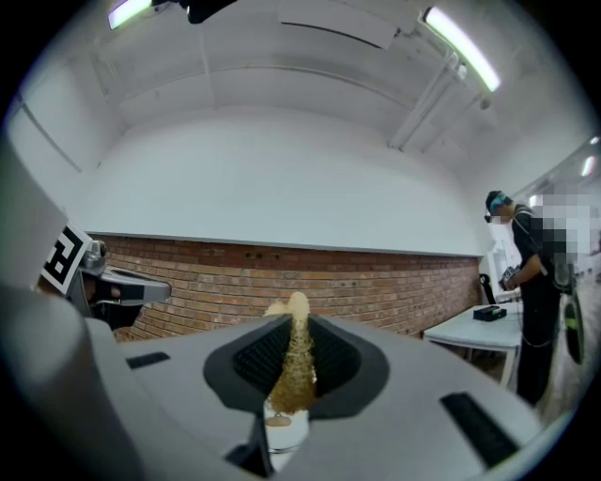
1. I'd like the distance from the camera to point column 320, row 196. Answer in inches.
Its depth is about 37.4 in.
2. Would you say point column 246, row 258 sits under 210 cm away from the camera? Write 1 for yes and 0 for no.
1
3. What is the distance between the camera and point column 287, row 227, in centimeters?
83.5 cm or so.
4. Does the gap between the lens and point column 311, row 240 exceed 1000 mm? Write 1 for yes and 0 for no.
0
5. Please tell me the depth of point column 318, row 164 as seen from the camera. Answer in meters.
Close to 1.047 m.
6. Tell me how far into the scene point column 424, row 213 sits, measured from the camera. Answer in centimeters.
Its depth is about 113.8 cm.
